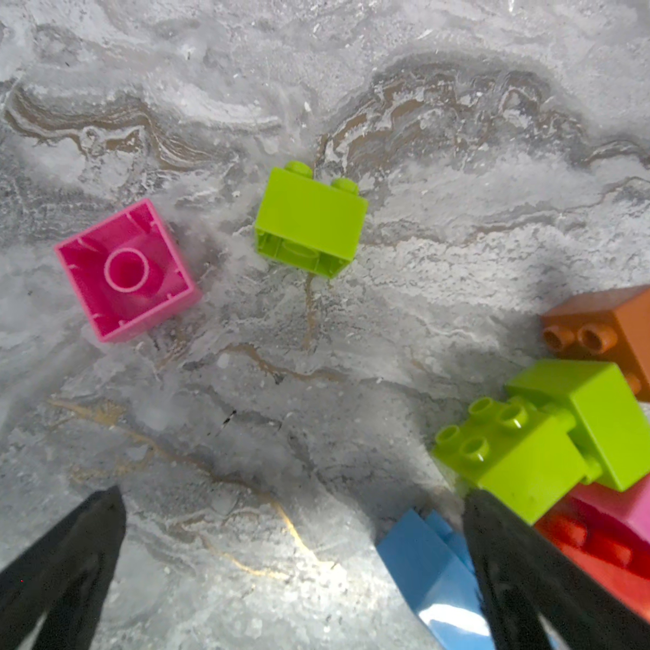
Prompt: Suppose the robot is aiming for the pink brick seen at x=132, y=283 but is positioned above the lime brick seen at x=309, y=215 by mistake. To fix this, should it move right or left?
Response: Left.

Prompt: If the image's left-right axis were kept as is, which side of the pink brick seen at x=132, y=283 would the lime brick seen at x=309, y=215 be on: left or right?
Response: Right.

